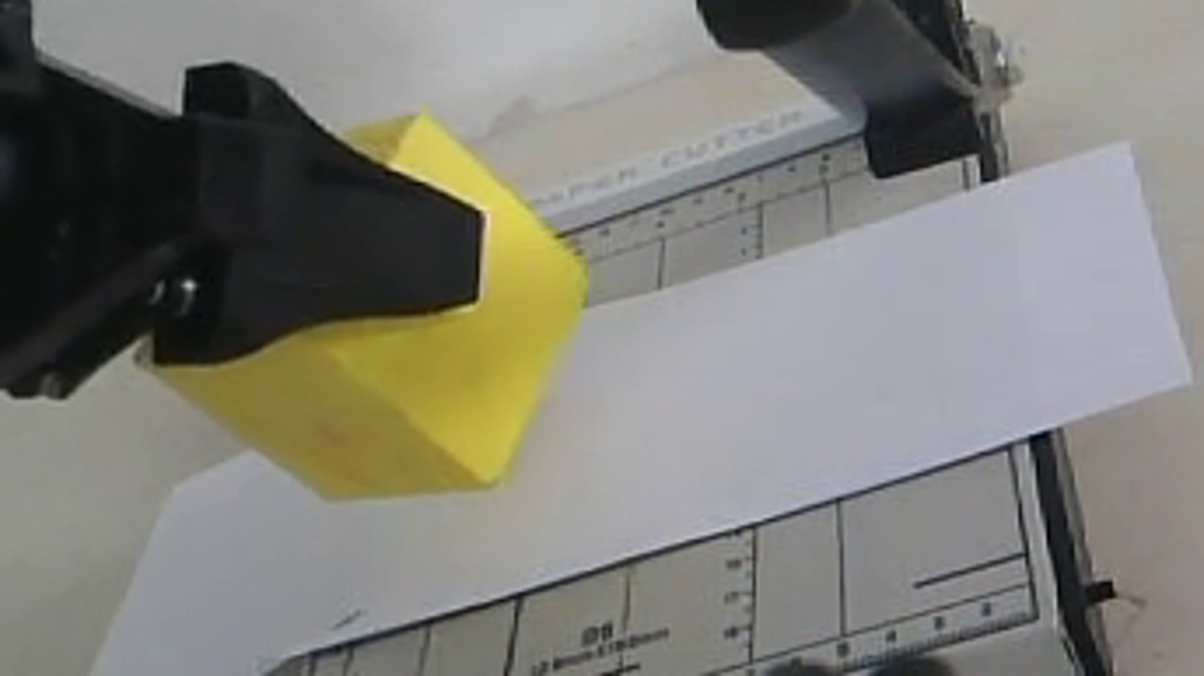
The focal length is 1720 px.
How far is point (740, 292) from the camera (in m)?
0.455
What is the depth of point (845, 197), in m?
0.474
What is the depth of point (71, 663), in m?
0.501
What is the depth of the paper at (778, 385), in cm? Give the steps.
True span ≈ 28.1 cm
Endpoints: (112, 621), (1155, 252)
Apparent span = sqrt((1155 - 112)^2 + (621 - 252)^2) = 1106 px
Distance = focal length * true span / apparent span = 1720 * 28.1 / 1106 = 43.7 cm
